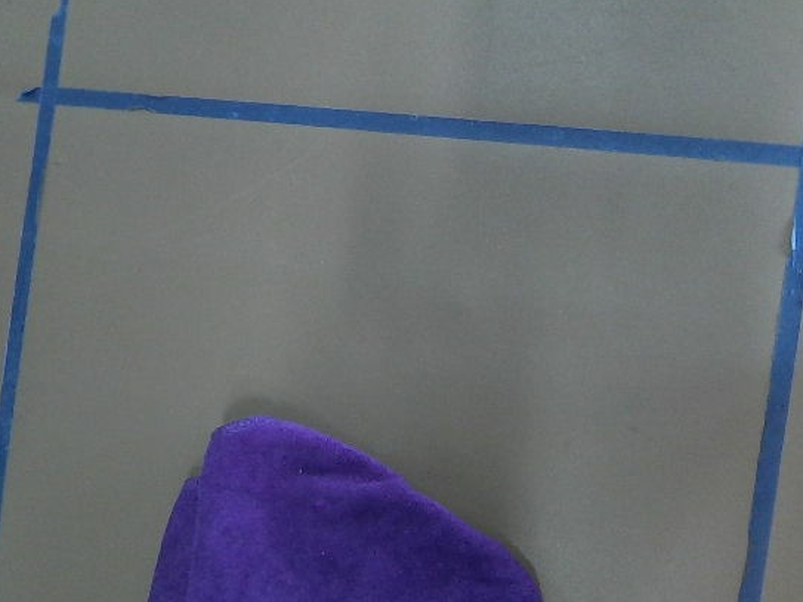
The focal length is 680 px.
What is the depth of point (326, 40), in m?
0.362
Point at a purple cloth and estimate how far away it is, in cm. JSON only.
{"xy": [312, 582], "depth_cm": 34.7}
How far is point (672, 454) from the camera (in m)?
0.332
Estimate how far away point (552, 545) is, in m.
0.342
